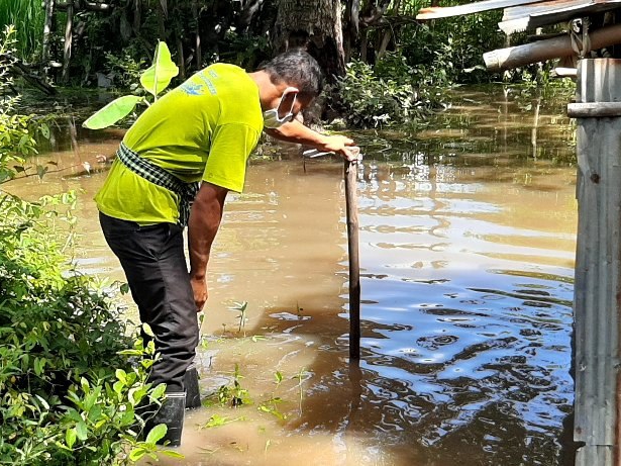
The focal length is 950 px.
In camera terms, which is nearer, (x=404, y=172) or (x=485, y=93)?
(x=404, y=172)

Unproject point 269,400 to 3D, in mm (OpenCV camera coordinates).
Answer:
(-206, 833, 4713)

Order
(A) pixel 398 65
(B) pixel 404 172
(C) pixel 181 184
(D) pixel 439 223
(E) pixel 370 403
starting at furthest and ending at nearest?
1. (A) pixel 398 65
2. (B) pixel 404 172
3. (D) pixel 439 223
4. (E) pixel 370 403
5. (C) pixel 181 184

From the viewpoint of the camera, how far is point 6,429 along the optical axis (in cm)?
354

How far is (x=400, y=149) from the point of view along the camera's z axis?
1142 centimetres

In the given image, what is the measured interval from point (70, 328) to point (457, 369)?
2138 millimetres

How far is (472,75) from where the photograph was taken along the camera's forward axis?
18.2m

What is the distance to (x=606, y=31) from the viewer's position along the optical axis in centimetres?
452

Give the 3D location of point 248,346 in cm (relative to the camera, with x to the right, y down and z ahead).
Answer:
(-36, 66, 551)

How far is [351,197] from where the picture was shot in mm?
4881

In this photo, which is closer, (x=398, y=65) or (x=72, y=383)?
(x=72, y=383)

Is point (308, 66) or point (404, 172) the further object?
point (404, 172)

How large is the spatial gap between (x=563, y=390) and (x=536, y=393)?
0.15m

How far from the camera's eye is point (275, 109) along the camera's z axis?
4.09 metres

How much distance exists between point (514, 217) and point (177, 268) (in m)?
4.66

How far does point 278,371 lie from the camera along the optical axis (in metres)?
5.10

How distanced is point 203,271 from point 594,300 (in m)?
1.71

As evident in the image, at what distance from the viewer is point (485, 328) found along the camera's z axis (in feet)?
18.9

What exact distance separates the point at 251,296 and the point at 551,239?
2533 mm

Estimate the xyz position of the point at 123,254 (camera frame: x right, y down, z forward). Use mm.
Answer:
(-779, 88, 3958)

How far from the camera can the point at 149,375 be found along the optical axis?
4.01m

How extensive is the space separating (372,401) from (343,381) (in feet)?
0.99

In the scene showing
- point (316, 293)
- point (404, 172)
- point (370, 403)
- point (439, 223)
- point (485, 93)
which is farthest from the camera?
point (485, 93)
